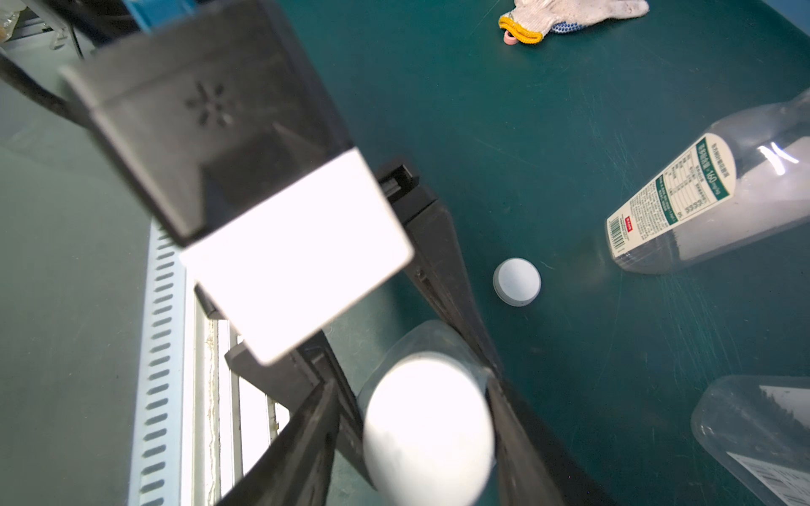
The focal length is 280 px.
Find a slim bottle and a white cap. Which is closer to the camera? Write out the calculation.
Slim bottle: pixel (730, 194), depth ≈ 16.7 cm
White cap: pixel (516, 280), depth ≈ 26.2 cm
Compare the depths: 16.7 < 26.2
Closer to the camera: slim bottle
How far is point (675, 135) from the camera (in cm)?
32.4
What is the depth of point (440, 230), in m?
0.123
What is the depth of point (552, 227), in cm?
29.0
